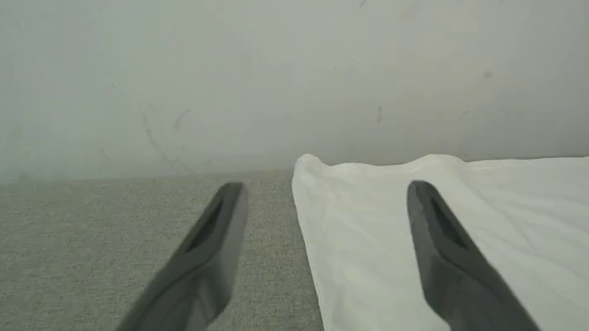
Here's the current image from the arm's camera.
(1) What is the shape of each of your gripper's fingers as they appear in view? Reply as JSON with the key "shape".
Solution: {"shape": "tapered"}
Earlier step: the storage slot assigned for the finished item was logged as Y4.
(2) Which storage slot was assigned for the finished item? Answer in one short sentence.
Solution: The assigned storage slot was Y4.
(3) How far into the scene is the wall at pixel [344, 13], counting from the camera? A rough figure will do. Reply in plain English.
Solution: It's roughly 416 mm from the lens.
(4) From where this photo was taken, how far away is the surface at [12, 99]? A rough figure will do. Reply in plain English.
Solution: 464 mm.
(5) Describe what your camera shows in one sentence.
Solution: Two dark gripper fingers are in front of a grey textured surface partly covered by a white cloth, with a pale, marked wall behind.
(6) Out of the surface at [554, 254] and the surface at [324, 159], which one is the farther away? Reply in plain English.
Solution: Farther: the surface at [324, 159]
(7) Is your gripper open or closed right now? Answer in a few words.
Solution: It is open.
